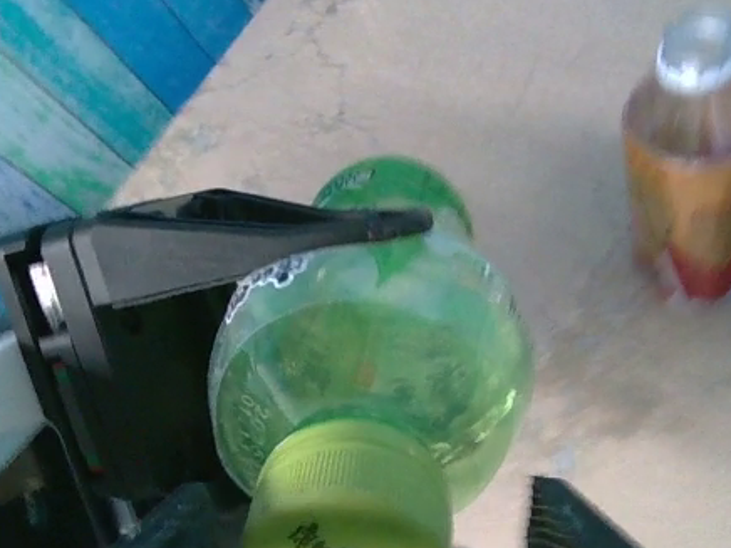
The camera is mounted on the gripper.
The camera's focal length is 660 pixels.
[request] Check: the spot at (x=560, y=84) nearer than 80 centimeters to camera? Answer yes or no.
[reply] yes
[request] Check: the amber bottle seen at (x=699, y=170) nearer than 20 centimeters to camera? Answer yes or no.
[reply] no
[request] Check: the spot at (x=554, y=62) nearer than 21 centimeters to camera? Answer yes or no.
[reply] no
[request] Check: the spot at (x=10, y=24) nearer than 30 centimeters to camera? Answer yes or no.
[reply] no
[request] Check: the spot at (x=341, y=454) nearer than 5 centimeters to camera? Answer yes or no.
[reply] no
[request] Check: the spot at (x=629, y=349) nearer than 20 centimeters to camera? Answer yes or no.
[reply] no
